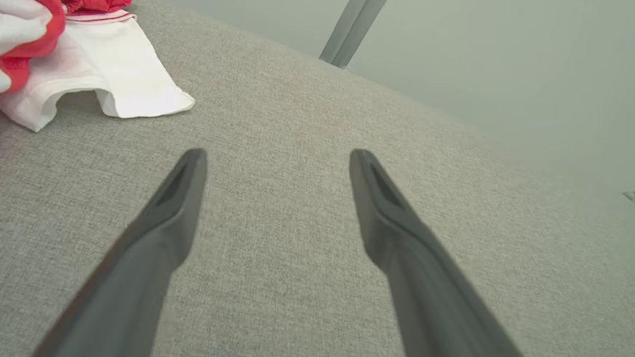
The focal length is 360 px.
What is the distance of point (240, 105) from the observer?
0.933ft

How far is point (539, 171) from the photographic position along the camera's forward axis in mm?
502

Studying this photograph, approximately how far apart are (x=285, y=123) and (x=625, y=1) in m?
0.848

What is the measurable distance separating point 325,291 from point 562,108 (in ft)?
3.127

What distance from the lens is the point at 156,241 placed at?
7.2 cm

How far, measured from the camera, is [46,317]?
0.141 meters

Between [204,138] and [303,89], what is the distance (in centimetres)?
14.3

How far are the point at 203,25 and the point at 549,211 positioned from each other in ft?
1.387

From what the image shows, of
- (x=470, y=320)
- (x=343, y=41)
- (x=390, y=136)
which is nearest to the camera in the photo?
(x=470, y=320)

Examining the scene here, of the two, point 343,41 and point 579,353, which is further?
point 343,41

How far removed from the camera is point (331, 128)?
1.057 feet

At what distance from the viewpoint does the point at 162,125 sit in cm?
22.9

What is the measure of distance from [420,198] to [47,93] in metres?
0.276

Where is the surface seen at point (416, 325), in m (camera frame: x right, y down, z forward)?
(0.018, 0.027, 0.073)

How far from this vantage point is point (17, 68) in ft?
0.555

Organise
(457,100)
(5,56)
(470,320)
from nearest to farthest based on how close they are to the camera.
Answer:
1. (470,320)
2. (5,56)
3. (457,100)

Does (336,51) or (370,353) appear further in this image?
(336,51)

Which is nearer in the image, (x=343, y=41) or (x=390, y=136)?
(x=390, y=136)

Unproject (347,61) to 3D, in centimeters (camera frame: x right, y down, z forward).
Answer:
(6.8, -26.2, 79.4)

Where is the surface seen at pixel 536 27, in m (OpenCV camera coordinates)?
(0.457, -0.317, 0.773)

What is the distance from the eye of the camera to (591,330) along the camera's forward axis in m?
0.306

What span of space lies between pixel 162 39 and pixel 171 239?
286mm

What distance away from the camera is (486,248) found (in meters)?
0.308
